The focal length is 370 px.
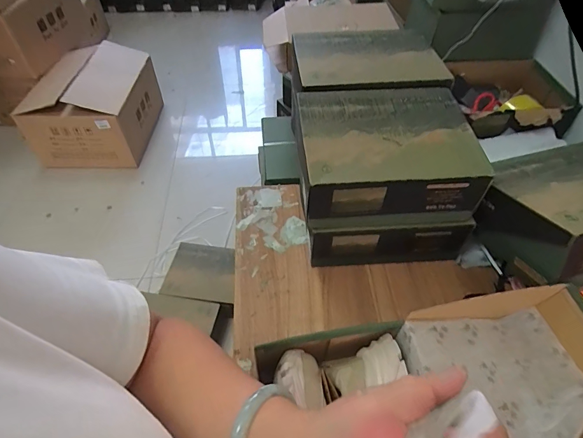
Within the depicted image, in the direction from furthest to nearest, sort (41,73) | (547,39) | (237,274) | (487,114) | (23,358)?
(41,73)
(547,39)
(487,114)
(237,274)
(23,358)

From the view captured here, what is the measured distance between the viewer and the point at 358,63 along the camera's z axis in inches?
33.11

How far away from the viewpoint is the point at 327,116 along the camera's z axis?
72.2cm

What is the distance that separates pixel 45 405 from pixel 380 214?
0.592m

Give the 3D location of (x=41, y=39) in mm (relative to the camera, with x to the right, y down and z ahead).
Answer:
(-1442, -1038, 2131)

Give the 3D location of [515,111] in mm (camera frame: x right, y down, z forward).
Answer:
(581, -279, 959)

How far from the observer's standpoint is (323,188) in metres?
0.635

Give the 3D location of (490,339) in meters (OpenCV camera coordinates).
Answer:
(0.339, 0.205, 0.630)

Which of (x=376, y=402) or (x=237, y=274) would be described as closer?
(x=376, y=402)

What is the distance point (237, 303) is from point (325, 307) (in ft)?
0.591

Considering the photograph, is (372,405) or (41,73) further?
(41,73)

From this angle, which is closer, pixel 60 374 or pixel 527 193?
pixel 60 374

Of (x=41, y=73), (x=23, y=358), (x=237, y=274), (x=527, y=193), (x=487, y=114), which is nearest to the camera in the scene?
(x=23, y=358)

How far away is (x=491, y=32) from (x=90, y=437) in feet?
4.405

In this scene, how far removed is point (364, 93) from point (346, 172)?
24.1 cm

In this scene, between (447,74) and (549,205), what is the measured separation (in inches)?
13.67

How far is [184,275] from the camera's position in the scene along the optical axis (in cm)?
152.2

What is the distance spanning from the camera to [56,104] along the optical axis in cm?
181.3

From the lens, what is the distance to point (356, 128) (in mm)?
705

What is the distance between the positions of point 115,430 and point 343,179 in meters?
0.492

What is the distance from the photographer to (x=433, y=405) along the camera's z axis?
215mm

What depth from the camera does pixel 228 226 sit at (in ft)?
6.032

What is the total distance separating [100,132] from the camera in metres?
1.905
